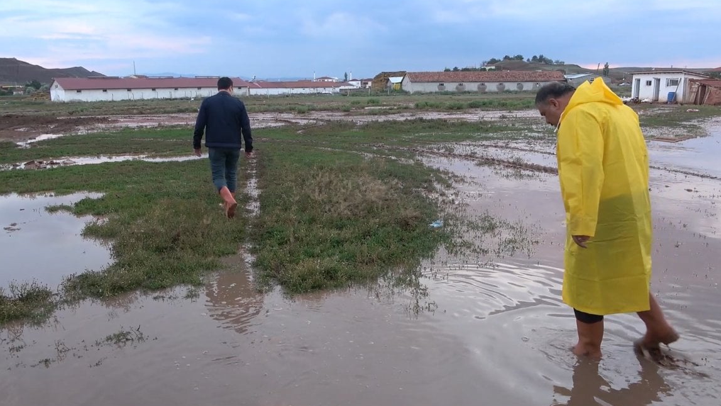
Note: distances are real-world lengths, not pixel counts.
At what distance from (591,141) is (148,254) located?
4694 mm

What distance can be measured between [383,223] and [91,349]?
3.84 meters

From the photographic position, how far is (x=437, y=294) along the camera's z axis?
4.91 meters

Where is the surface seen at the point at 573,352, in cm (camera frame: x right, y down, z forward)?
(155, 109, 379)

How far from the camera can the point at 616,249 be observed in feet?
10.6

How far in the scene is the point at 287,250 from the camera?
19.3 feet

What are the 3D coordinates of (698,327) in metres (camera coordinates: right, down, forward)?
(2.73, 1.00, 4.21)

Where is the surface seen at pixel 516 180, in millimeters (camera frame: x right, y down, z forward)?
(3177, -448, 10581)

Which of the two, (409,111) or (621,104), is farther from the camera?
(409,111)

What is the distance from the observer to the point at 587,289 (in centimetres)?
336

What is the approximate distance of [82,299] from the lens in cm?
477

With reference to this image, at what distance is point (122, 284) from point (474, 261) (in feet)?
12.1

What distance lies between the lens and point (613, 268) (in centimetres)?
326

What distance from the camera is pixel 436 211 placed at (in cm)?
770

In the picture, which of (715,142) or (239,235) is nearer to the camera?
(239,235)

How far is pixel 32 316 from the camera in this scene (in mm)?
4391

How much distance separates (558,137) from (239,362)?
2.66 metres

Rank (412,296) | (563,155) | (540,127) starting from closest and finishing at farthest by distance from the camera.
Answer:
1. (563,155)
2. (412,296)
3. (540,127)

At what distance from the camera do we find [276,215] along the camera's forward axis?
7.23 meters

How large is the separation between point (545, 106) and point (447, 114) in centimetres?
3050

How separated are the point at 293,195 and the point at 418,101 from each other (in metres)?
45.6

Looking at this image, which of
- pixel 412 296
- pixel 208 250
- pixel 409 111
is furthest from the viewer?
pixel 409 111

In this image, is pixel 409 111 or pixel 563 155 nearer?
pixel 563 155
